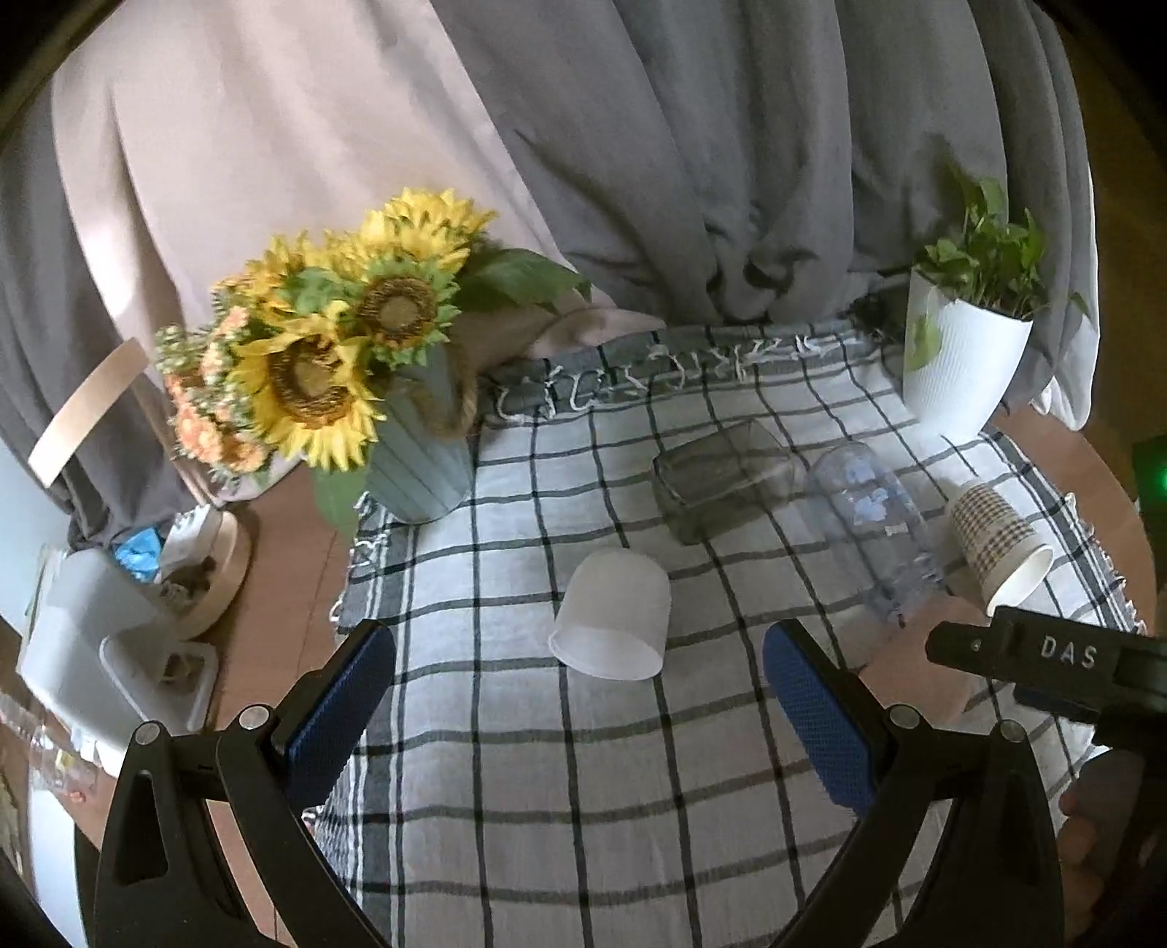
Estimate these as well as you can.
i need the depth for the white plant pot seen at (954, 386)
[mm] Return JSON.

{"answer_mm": 308}

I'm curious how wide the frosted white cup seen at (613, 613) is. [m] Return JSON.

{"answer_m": 0.063}

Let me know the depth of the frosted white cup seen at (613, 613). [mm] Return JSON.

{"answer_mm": 237}

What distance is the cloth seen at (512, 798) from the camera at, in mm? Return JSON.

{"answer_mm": 226}

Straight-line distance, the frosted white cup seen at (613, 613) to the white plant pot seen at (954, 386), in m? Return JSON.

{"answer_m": 0.387}

